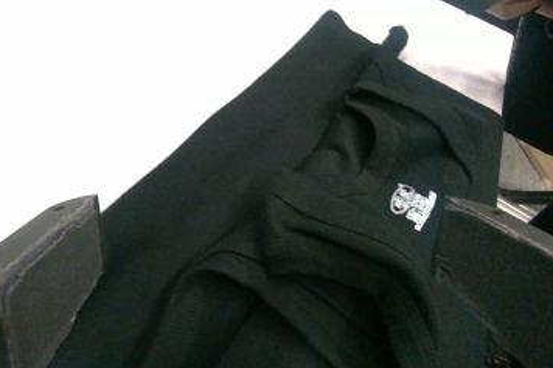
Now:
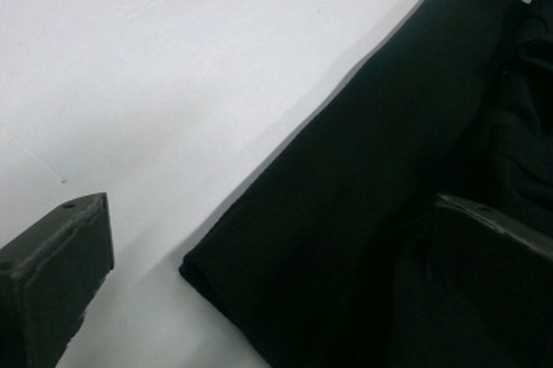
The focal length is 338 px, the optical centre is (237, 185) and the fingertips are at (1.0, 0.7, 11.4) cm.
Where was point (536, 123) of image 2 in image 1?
[352, 159]
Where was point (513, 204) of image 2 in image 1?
[274, 236]
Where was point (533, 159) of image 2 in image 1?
[300, 196]
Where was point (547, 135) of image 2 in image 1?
[363, 167]
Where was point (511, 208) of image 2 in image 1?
[273, 240]
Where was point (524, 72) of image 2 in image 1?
[351, 113]
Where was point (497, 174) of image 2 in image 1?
[267, 212]
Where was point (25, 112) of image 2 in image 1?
out of view
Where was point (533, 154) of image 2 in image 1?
[302, 192]
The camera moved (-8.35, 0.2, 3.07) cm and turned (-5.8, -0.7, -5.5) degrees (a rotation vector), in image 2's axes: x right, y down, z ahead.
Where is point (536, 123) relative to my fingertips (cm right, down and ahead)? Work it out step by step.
Match in image 1: (352, 159)
Lens distortion: small
With the camera's turn undone = (352, 159) rotated by (5.8, 0.7, 5.5) degrees = (362, 136)
Shift in x = 362 - 536 = -174 px
Pixels from centre = 362 - 237 = 125 px
Depth = (focal length × move right - pixels from centre × move ahead) / shift = (338 × (-8.35) - 125 × 3.07) / (-174) = (-2822.3 - 383.75) / (-174) = -3206.05 / (-174) = 18.4 cm
Right of the camera = (x - centre x) × depth / focal length = (536 - 237) × 18.4 / 338 = 16.3 cm
Down from the camera = (y - centre y) × depth / focal length = (123 - 185) × 18.4 / 338 = -3.4 cm
From the fingertips = (right, down, depth) - fingertips = (16.3, -3.4, 18.4) - (1.0, 0.7, 11.4) = (15.3, -4.1, 7.0) cm
Between the fingers? no
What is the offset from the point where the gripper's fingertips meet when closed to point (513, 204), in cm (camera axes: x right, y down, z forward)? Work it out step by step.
Match in image 1: (274, 236)
Lens distortion: small
With the camera's turn undone = (274, 236) rotated by (5.8, 0.7, 5.5) degrees = (274, 205)
Shift in x = 274 - 513 = -239 px
Pixels from centre = 274 - 237 = 37 px
Depth = (focal length × move right - pixels from centre × move ahead) / shift = (338 × (-8.35) - 37 × 3.07) / (-239) = (-2822.3 - 113.59) / (-239) = -2935.89 / (-239) = 12.3 cm
Right of the camera = (x - centre x) × depth / focal length = (513 - 237) × 12.3 / 338 = 10.0 cm
Down from the camera = (y - centre y) × depth / focal length = (204 - 185) × 12.3 / 338 = 0.7 cm
From the fingertips = (right, down, depth) - fingertips = (10.0, 0.7, 12.3) - (1.0, 0.7, 11.4) = (9.0, 0.0, 0.9) cm
Between the fingers? no
